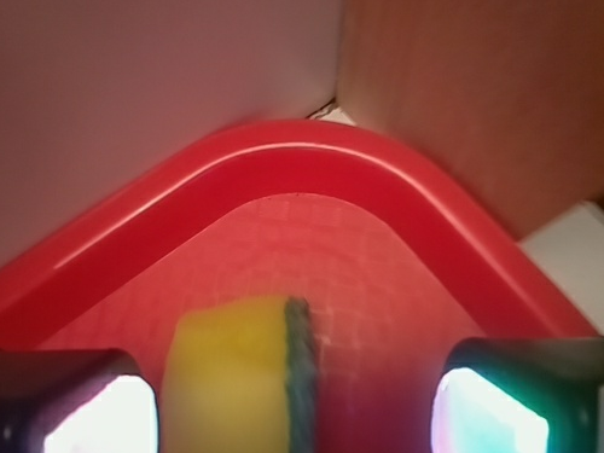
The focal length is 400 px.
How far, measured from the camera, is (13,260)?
11.2cm

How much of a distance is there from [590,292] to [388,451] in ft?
0.271

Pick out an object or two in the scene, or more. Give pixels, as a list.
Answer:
- green sponge [234, 407]

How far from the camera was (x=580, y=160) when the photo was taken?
0.088 m

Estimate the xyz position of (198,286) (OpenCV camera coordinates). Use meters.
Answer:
(-0.033, 0.020, 0.128)

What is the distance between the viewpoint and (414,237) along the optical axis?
0.129 m

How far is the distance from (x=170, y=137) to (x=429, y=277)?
93 mm

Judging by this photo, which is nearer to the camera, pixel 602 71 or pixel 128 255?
pixel 602 71

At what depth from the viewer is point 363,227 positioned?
13.6 cm

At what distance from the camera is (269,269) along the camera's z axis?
130 mm

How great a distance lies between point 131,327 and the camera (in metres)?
0.122

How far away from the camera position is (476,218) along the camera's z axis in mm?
115

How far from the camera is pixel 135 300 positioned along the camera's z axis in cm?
12.6

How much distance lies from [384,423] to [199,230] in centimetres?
8.3

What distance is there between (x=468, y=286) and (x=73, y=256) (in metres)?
0.117

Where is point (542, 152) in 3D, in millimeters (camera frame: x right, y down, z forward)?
(57, -18, 95)

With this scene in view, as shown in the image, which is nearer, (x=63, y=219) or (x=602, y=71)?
(x=602, y=71)
